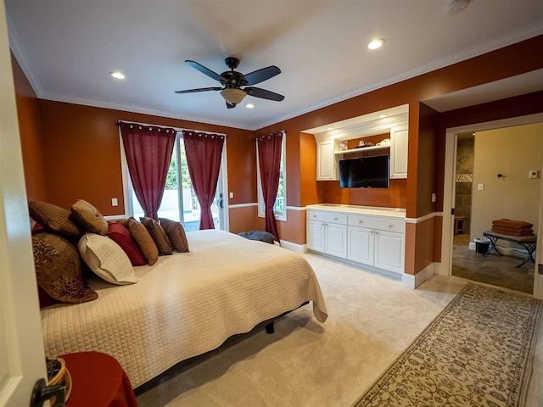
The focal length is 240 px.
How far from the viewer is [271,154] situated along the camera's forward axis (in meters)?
4.93

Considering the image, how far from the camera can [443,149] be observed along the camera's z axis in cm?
338

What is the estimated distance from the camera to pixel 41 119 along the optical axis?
3.26 metres

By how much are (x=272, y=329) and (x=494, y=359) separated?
1.72m

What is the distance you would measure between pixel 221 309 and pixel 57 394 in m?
1.11

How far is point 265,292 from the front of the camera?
194 cm

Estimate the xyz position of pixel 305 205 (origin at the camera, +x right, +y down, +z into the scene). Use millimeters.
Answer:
(631, 40, 4539)

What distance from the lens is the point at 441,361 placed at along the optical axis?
183cm

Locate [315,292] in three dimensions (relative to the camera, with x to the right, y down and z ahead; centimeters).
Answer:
(40, 81, 220)

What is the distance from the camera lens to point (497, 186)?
439cm

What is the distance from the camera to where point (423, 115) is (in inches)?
117

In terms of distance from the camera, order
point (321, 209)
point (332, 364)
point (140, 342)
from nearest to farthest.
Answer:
point (140, 342) → point (332, 364) → point (321, 209)

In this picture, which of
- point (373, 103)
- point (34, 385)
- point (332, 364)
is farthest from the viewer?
point (373, 103)

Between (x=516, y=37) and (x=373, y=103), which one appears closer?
(x=516, y=37)

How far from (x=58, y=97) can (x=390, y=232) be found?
4.97 meters

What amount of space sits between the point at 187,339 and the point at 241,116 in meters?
4.01

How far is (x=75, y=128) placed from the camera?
350 centimetres

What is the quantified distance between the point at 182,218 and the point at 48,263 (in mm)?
3384

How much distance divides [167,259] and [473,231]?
552 centimetres

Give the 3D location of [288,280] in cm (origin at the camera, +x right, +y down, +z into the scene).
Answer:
(14, 66, 207)

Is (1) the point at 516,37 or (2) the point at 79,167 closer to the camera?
(1) the point at 516,37

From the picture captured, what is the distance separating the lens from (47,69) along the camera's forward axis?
8.66 ft

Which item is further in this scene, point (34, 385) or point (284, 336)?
point (284, 336)
